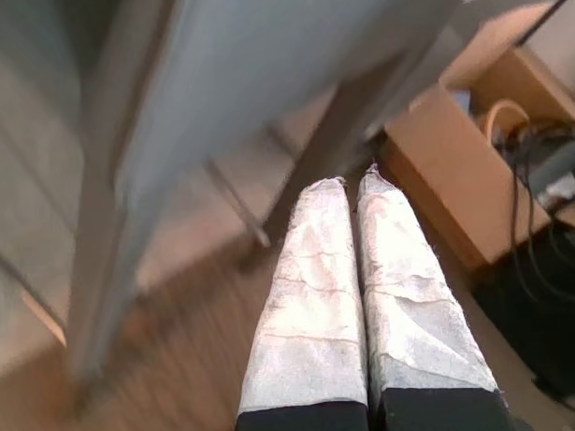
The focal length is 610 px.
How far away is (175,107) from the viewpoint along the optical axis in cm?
27.5

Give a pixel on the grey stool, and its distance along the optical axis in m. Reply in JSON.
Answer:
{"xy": [293, 23], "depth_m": 0.290}

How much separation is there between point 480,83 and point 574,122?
20.0 cm

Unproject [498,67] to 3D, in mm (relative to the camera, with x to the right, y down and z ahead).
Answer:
(415, -290, 1195)

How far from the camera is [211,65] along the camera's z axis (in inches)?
10.25

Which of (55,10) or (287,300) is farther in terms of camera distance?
(55,10)

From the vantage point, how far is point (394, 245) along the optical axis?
4.20 inches

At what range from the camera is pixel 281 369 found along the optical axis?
0.271 ft

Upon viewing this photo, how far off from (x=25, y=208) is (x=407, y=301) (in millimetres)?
904

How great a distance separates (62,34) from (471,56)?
2.828 feet

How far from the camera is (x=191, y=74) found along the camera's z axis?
25.5 centimetres

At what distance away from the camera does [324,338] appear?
87mm

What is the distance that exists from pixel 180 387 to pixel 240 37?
2.277 feet

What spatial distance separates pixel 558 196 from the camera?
3.383 feet

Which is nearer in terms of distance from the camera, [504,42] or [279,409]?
[279,409]

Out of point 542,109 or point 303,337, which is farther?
point 542,109

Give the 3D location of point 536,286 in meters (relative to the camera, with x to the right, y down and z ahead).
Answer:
(0.416, 0.118, 1.010)

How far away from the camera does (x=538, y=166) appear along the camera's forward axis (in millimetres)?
1057
